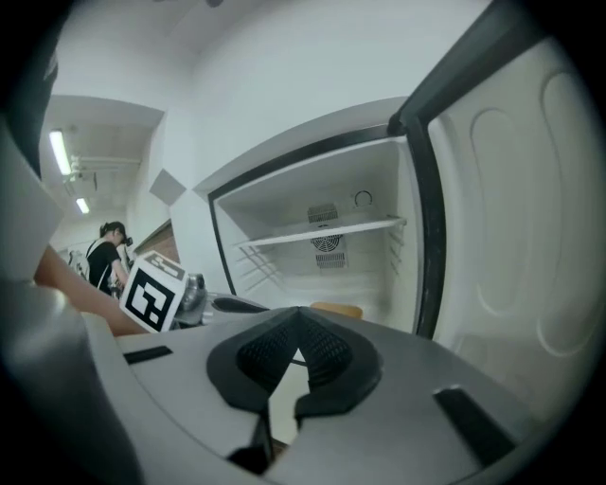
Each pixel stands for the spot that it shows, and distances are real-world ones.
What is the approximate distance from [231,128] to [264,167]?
0.59 meters

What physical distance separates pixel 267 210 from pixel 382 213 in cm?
34.2

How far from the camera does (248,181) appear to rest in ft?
0.82

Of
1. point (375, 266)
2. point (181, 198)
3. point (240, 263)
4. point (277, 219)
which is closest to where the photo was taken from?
point (240, 263)

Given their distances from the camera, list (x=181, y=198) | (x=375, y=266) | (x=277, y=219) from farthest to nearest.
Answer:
1. (x=181, y=198)
2. (x=277, y=219)
3. (x=375, y=266)

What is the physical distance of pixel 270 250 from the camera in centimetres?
46.2

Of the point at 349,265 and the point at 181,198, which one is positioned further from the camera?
the point at 181,198

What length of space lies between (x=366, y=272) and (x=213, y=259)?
92.2 centimetres

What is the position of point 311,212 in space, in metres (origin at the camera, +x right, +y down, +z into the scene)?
(0.025, -0.084, 0.433)

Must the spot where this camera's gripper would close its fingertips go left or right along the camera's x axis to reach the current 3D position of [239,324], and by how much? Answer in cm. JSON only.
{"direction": "left", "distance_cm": 3.0}

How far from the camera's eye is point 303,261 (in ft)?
1.57

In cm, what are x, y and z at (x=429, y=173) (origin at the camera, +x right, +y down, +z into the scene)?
(12.0, -6.3, 10.2)

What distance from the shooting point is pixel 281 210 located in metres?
0.47

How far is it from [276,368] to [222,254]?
30.7cm

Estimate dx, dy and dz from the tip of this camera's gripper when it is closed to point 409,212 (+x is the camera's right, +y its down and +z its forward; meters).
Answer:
(0.160, -0.092, 0.069)

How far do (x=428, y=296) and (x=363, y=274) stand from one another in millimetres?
290

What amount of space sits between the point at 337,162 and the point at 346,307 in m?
0.39

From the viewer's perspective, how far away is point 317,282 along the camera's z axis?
47.8 cm

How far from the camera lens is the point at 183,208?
80.5cm

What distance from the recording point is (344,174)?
0.27 meters

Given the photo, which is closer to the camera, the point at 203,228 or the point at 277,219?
the point at 277,219

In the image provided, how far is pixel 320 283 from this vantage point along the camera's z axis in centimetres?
47.5

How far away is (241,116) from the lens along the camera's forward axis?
51.5cm

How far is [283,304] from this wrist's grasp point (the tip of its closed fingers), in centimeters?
42.6

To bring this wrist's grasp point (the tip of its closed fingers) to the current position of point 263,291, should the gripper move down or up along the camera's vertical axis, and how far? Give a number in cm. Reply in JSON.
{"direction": "down", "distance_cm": 10.3}

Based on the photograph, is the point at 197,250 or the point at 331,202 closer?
the point at 331,202

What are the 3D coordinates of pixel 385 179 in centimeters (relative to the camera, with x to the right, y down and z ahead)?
(16.4, -12.0, 24.9)
